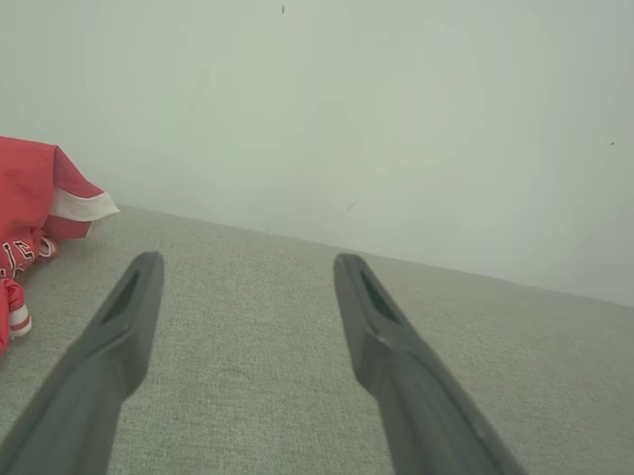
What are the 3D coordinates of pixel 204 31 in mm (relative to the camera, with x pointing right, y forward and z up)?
(-149, 569, 279)

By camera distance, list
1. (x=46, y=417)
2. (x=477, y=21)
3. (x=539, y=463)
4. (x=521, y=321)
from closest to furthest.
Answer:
(x=46, y=417) → (x=539, y=463) → (x=521, y=321) → (x=477, y=21)

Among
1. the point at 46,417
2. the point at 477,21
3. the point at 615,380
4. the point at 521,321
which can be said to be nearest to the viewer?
the point at 46,417

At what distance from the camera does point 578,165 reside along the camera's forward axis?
2.576ft

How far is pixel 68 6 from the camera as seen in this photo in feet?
1.694

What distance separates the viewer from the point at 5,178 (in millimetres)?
229

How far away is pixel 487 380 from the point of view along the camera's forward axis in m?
0.353

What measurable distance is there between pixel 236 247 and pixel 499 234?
0.537m

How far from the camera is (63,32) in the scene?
0.526 m

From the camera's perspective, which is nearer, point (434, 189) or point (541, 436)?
point (541, 436)

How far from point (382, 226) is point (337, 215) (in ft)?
0.261

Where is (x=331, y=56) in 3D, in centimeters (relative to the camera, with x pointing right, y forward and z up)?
(1.8, 62.2, 25.3)

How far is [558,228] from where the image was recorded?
828 millimetres

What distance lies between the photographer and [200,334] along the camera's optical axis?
0.288 m

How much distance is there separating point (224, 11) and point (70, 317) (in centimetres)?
46.9

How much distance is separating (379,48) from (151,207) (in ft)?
1.325

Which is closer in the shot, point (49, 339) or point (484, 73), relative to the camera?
point (49, 339)

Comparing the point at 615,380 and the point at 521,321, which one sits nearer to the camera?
the point at 615,380

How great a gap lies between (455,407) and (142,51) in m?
0.619

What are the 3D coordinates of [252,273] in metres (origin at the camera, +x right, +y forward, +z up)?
(-0.058, 0.389, -0.033)

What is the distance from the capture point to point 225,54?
58.6 cm

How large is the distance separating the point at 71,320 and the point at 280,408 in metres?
0.147

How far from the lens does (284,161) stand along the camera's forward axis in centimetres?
66.6
